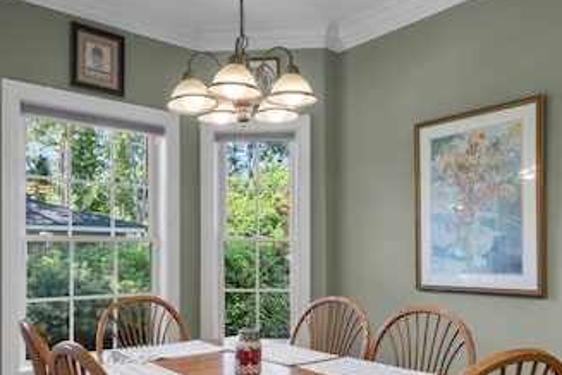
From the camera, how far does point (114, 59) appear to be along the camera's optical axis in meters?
3.42

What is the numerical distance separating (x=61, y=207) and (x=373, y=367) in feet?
6.73

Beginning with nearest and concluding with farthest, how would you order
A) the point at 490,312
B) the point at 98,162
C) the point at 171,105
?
the point at 171,105 < the point at 490,312 < the point at 98,162

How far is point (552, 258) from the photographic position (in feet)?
8.60

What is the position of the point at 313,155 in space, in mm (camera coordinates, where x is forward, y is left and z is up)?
(3678, -212, 198)

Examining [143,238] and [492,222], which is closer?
[492,222]

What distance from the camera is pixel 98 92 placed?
11.0ft

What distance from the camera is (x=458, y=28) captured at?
3.15 meters

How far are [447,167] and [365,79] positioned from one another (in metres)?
0.88

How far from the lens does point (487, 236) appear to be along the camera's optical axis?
286 cm

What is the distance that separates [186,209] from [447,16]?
1.92 metres

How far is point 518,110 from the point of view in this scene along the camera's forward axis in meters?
2.81

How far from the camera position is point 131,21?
3.50m

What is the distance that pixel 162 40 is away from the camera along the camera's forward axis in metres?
3.65

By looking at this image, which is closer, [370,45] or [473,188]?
[473,188]

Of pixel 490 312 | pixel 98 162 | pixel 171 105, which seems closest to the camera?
pixel 171 105

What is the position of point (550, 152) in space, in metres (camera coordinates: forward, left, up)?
(2.68, -1.28, 0.16)

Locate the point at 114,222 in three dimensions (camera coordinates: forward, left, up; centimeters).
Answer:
(338, 103, -22)

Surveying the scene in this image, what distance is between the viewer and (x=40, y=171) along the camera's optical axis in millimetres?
3158

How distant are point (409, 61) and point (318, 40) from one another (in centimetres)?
66

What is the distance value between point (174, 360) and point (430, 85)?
2089 millimetres

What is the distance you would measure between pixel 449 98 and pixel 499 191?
0.62 meters

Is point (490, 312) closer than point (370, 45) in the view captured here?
Yes
